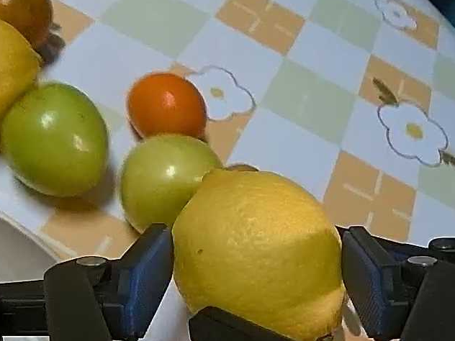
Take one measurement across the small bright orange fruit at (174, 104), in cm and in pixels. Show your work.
Physical size ≈ 3.8 cm
Opposite edges: (127, 104), (205, 105)
Apparent size = √((205 - 127)² + (105 - 104)²) = 78 px
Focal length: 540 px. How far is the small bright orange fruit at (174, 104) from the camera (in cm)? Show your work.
Distance = focal length · physical size / apparent size = 540 · 3.8 / 78 = 26.3 cm
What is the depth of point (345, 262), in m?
0.142
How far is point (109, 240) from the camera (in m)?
0.226
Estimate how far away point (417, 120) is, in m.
0.368
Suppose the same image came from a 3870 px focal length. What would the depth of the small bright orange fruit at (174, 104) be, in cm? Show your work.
Distance = focal length · physical size / apparent size = 3870 · 3.8 / 78 = 188.5 cm
